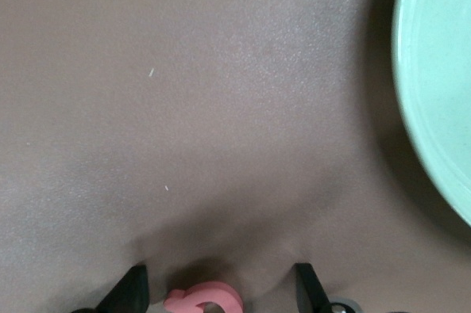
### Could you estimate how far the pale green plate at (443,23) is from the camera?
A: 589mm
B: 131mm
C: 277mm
B

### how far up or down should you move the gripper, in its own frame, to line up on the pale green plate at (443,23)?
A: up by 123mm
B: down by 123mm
A

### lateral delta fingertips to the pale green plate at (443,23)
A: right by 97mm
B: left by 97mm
A

